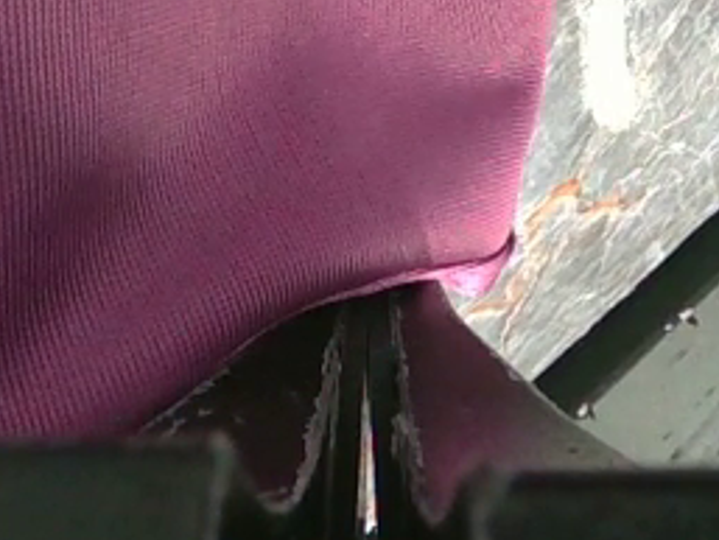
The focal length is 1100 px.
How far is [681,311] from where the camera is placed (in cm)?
23.9

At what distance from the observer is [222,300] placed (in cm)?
11.4

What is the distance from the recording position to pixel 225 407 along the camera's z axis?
0.090 meters

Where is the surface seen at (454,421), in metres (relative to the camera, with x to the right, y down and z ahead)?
(0.007, 0.011, 0.088)

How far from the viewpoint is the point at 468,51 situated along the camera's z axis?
0.131 meters

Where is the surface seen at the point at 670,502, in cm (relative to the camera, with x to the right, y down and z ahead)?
(1.0, 0.7, 3.5)

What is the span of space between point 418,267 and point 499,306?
0.198 feet

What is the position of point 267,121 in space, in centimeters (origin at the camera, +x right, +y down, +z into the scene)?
(-1.0, -1.6, 11.4)

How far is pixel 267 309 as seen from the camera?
4.60 inches

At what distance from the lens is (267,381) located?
0.096m

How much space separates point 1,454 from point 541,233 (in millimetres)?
155

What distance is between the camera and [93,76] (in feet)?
0.327

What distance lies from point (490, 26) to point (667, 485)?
0.338ft

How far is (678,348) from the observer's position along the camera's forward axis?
0.244 m

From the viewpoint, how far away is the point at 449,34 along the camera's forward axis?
0.128 metres
